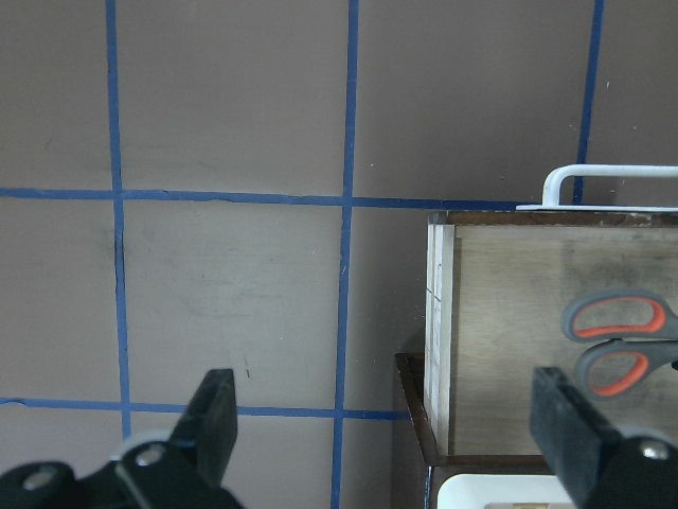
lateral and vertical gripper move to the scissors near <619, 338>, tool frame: right by 0.21 meters, down by 0.08 meters
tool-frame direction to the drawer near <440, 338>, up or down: down
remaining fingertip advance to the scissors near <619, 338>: 0.24 meters
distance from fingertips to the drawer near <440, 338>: 0.23 meters
